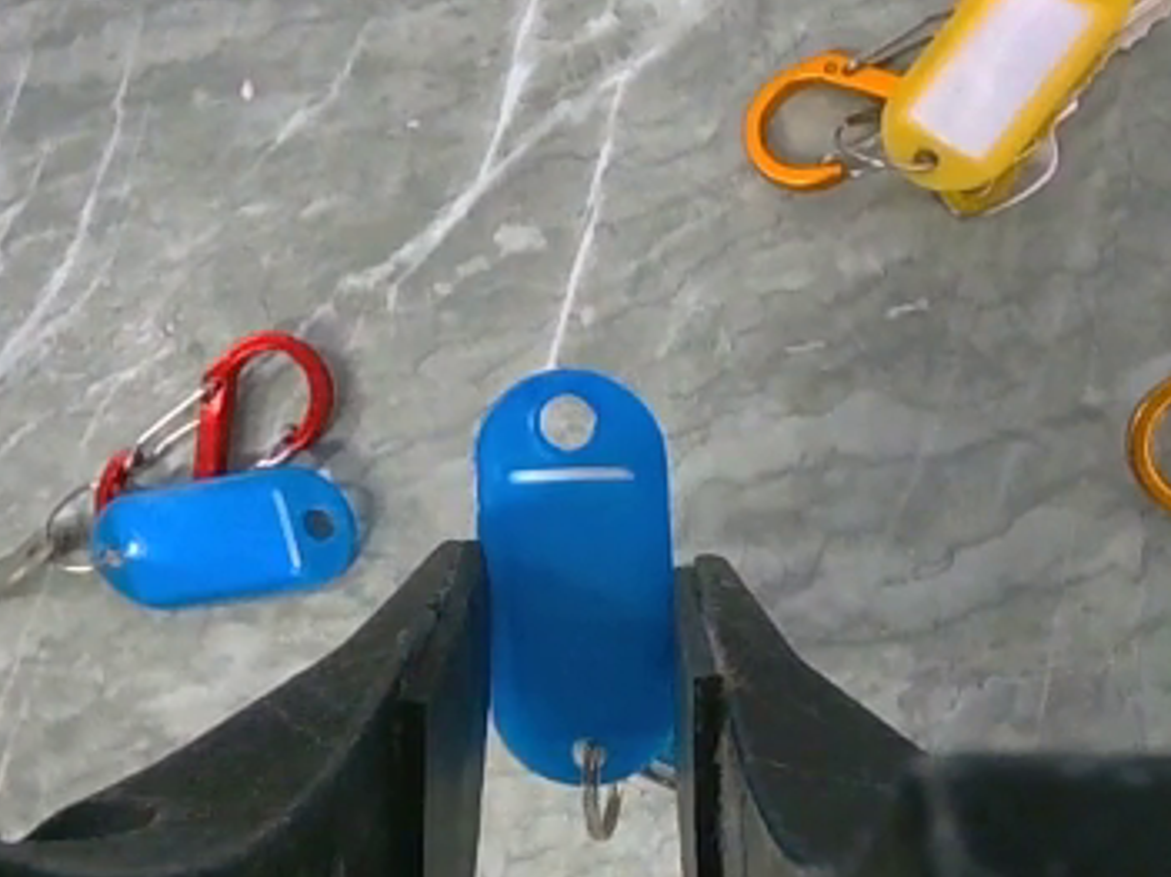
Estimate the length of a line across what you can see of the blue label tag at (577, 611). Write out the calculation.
True size ≈ 4.3 cm
Endpoints: (569, 371), (582, 747)
Size in pixels = sqrt((582 - 569)^2 + (747 - 371)^2) = 376 px
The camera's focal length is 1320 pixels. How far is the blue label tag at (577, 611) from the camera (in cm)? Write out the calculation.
Distance from the camera = focal length * true size / size in pixels = 1320 * 4.3 / 376 = 15.1 cm
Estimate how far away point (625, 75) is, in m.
0.227
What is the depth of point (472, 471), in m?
0.224
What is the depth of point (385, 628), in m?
0.118
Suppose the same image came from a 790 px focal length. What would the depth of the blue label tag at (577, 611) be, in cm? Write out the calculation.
Distance from the camera = focal length * true size / size in pixels = 790 * 4.3 / 376 = 9.0 cm
